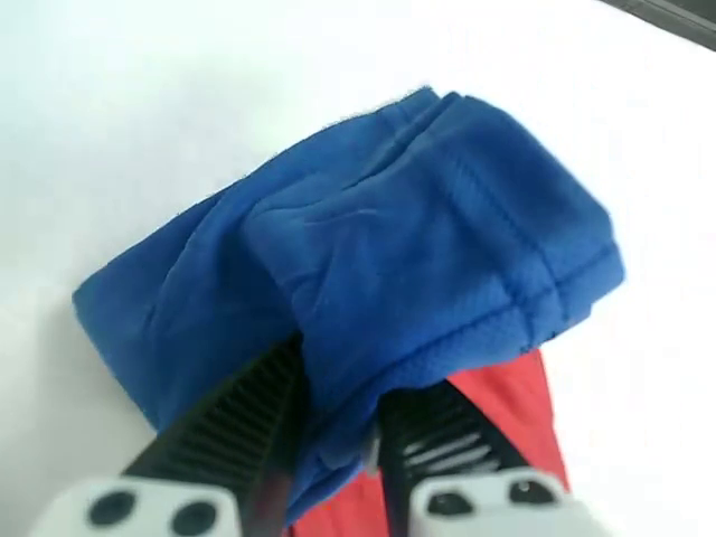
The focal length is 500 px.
Figure out the depth difference between point x=653, y=75 and the closer point x=396, y=44
Answer in cm.
5.4
Give the depth of point x=524, y=44 relative to the camera. Answer in cm.
32.6
What's the z-distance of point x=434, y=37 from the camera, in cm?
30.8
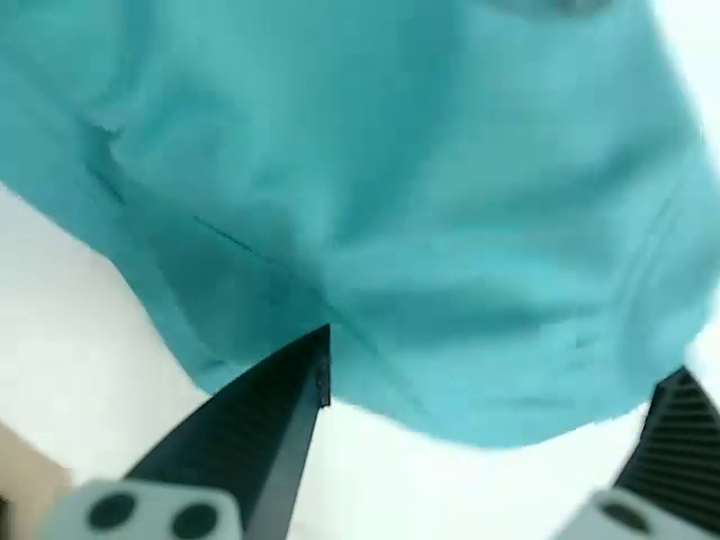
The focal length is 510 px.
Give the depth of point x=66, y=321 relative to the camera. Answer in cm.
17.5
What's the z-distance of point x=59, y=455 from the camera, in cm?
19.6
